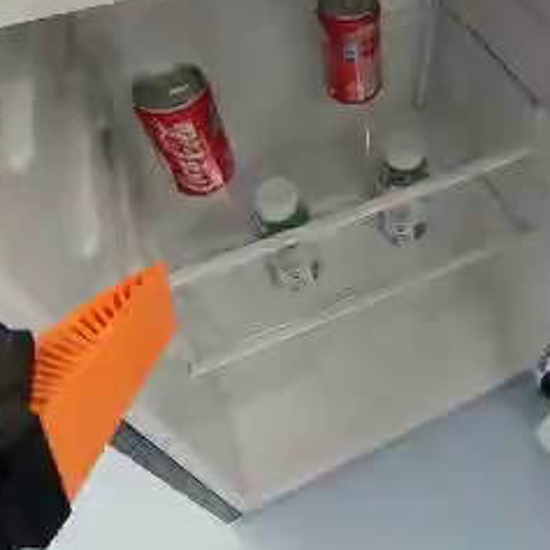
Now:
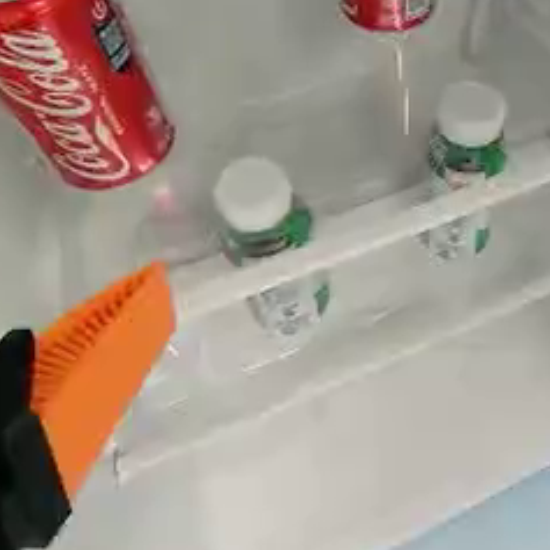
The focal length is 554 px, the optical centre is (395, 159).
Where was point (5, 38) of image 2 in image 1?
[173, 124]
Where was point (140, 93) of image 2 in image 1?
[223, 146]
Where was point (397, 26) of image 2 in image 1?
[361, 100]
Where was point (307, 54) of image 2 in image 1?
[303, 109]
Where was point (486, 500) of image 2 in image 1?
[433, 418]
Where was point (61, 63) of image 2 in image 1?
[193, 134]
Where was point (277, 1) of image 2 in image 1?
[284, 76]
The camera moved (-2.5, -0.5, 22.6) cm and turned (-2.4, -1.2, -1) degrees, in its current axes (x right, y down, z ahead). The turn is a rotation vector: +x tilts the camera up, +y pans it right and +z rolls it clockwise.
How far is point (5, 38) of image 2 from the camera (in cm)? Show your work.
In image 1: (173, 124)
Lens distortion: small
Without the rotation = (173, 124) rotated by (2.4, 1.2, 1) degrees = (186, 97)
Parallax in x = 186 - 5 = 181 px
Pixels from centre = 186 - 395 = -209 px
Depth = (focal length * move right - pixels from centre * move ahead) / parallax = (554 * (-2.5) - (-209) * 22.6) / 181 = (-1385 - (-4723.4)) / 181 = 3338.4 / 181 = 18.4 cm
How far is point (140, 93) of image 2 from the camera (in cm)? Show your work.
In image 1: (223, 146)
Lens distortion: small
Without the rotation = (223, 146) rotated by (2.4, 1.2, 1) degrees = (236, 120)
Parallax in x = 236 - 140 = 96 px
Pixels from centre = 236 - 395 = -159 px
Depth = (focal length * move right - pixels from centre * move ahead) / parallax = (554 * (-2.5) - (-159) * 22.6) / 96 = (-1385 - (-3593.4)) / 96 = 2208.4 / 96 = 23.0 cm
